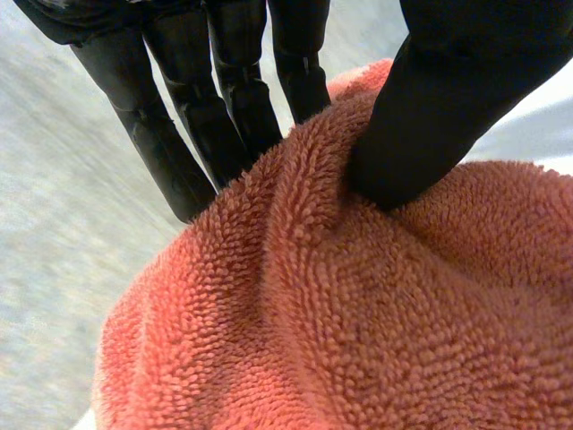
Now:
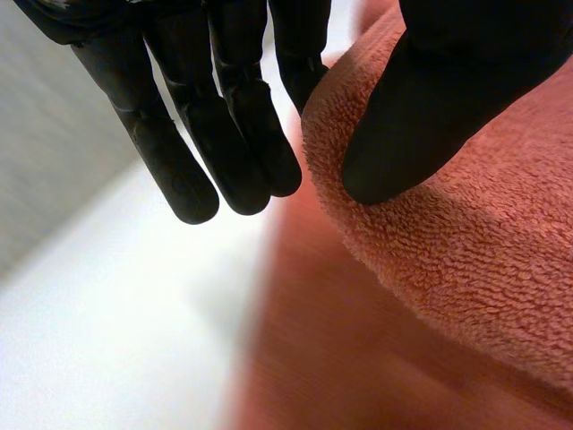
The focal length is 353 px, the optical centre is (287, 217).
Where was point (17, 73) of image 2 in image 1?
[80, 236]
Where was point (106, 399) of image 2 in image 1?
out of view
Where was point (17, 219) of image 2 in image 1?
[80, 372]
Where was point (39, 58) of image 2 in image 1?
[98, 220]
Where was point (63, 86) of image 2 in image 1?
[118, 239]
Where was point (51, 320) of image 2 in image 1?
out of view
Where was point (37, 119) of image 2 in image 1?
[97, 274]
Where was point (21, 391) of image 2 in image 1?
out of view
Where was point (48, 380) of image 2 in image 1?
out of view
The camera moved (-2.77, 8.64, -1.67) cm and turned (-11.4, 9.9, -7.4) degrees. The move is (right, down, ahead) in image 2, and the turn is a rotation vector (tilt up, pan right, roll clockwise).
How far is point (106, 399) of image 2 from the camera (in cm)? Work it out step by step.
Same point in image 1: out of view, so can't triangulate
Depth by eye ≈ 24.9 cm
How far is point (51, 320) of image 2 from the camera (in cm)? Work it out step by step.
Same point in image 1: out of view, so can't triangulate
Depth by eye ≈ 36.8 cm
